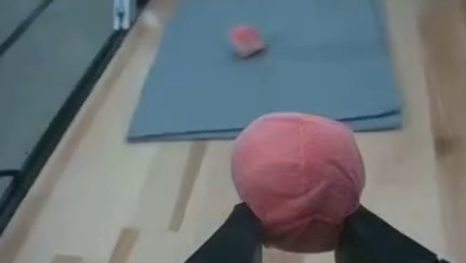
<question>Set the gripper width for the pink ball at pixel (x=298, y=168): how wide is it? Tell me briefly.</question>
<answer>About 29 mm, judging by the image.</answer>
<question>Give me the depth of the pink ball at pixel (x=298, y=168). Tell me briefly.</question>
<answer>Looks like 96 mm.</answer>
